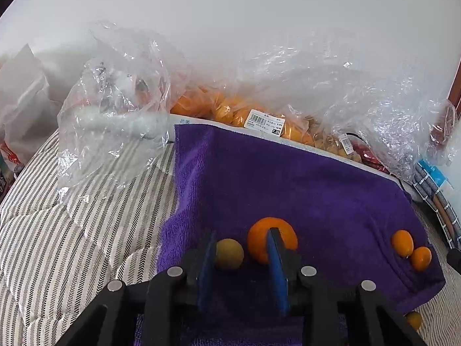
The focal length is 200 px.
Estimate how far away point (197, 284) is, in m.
0.07
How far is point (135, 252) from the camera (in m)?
0.14
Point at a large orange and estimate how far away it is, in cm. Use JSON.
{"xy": [257, 241], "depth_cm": 14.3}
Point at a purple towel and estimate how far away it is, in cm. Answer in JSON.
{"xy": [310, 190], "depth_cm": 23.9}
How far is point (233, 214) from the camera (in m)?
0.18
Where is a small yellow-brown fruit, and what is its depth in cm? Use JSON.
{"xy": [229, 253], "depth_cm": 13.4}
